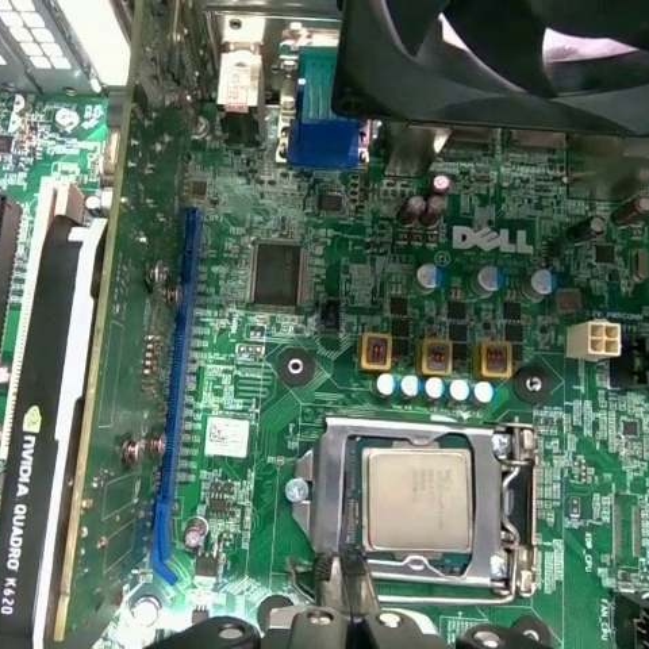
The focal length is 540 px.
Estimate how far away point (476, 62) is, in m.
0.114
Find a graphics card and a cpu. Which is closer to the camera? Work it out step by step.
Graphics card: pixel (61, 433), depth: about 9.7 cm
Cpu: pixel (417, 498), depth: about 15.9 cm
Depths: 9.7 < 15.9
Closer to the camera: graphics card
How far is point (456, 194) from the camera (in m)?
0.177
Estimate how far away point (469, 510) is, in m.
0.159
